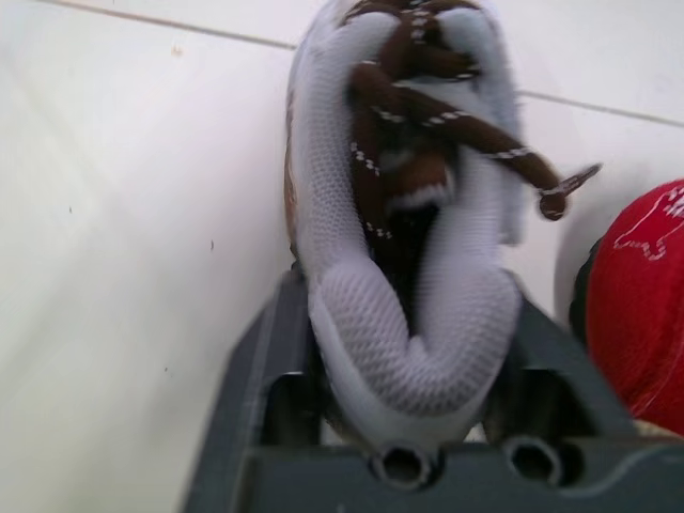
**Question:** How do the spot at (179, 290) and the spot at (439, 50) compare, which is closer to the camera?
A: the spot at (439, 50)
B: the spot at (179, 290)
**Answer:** A

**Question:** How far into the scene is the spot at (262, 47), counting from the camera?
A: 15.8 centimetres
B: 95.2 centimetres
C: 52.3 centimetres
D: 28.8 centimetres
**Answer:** A

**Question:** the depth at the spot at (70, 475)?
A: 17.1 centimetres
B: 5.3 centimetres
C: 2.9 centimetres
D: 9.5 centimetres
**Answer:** D

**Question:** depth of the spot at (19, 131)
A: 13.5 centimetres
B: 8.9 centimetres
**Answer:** A

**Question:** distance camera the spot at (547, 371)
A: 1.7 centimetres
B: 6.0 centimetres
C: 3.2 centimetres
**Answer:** B

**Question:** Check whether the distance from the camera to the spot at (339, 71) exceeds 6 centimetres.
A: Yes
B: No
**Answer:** A

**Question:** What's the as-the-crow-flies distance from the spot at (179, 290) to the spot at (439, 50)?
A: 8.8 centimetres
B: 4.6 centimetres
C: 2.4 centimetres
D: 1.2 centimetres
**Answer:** A

